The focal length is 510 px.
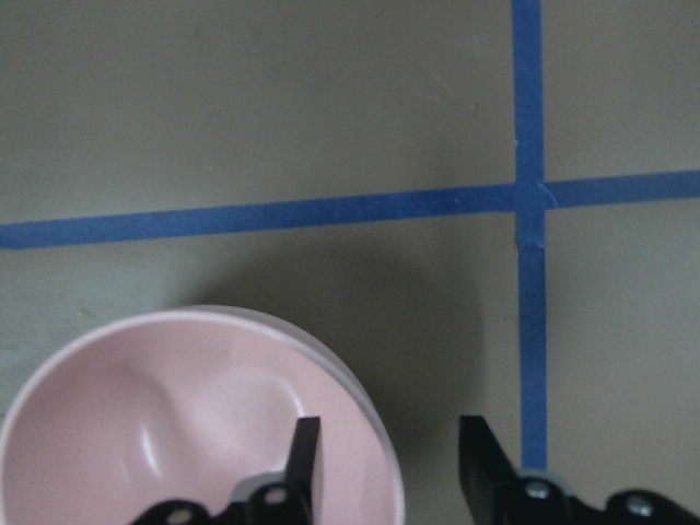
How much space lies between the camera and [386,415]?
0.648ft

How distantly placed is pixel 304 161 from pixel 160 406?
4.21 inches

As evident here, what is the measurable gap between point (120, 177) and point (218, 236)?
0.135 ft

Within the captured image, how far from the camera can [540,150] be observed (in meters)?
0.178

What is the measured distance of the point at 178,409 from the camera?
193mm

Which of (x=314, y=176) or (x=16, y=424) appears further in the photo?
(x=314, y=176)

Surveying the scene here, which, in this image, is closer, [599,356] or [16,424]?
[16,424]

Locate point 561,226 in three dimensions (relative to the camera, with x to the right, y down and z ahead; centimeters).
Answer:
(7.6, -1.3, 18.3)

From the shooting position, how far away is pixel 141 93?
0.590ft

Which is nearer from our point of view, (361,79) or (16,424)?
(16,424)

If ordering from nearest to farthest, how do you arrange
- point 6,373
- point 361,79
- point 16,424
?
point 16,424 → point 361,79 → point 6,373

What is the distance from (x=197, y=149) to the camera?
182 millimetres

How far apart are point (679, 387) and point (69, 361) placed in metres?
0.210

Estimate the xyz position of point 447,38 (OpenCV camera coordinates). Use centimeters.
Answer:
(3.3, -7.7, 17.3)

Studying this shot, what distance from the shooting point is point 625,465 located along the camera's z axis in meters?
0.198

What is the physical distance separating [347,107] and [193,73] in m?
0.055

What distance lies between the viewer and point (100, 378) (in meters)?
0.167

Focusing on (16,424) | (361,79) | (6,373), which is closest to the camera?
(16,424)

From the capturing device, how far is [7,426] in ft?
0.471

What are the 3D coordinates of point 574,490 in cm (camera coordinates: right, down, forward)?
(8.8, 9.0, 20.0)

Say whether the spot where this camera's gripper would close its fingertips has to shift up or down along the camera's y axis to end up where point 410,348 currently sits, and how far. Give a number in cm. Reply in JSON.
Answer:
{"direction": "up", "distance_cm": 2.6}

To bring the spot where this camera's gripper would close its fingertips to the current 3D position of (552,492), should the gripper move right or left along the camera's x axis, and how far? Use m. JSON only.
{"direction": "right", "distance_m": 0.032}

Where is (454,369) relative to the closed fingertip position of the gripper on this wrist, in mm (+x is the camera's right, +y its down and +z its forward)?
(27, -18, 33)

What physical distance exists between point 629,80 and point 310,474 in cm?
16.3

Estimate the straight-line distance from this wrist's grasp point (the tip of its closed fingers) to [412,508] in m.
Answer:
0.061

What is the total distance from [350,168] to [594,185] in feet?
0.284

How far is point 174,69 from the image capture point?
0.178 metres
